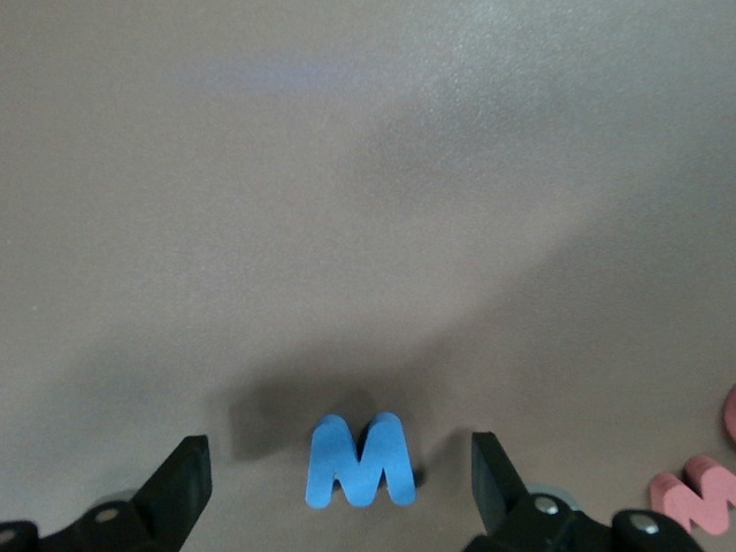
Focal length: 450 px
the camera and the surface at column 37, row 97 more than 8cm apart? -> yes
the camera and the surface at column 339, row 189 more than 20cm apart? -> no
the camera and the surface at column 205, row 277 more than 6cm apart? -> yes
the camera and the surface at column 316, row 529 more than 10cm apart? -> yes
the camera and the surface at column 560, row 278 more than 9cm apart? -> yes
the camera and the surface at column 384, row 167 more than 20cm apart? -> no
